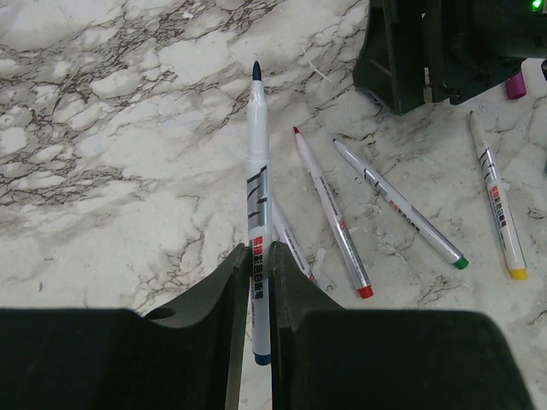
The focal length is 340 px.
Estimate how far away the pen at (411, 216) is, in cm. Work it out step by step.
Actual size ≈ 12.8 cm
Endpoints: (333, 141), (464, 267)
Size in the image = √((464 − 333)² + (267 − 141)²) = 182 px
Depth = focal length × actual size / size in the image = 340 × 12.8 / 182 = 23.9 cm
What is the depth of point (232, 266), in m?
0.110
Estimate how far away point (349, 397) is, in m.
0.029
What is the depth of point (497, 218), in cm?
24.2
